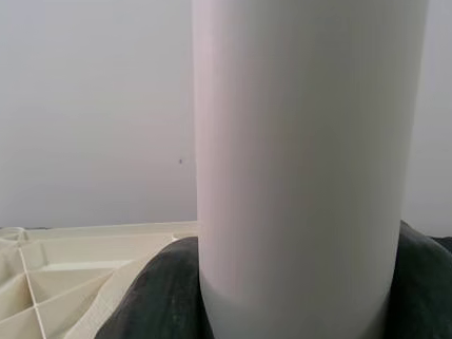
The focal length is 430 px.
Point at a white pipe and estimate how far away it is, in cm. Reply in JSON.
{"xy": [307, 41], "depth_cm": 5.5}
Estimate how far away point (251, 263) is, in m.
0.062
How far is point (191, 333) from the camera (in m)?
0.064
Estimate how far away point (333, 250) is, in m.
0.060
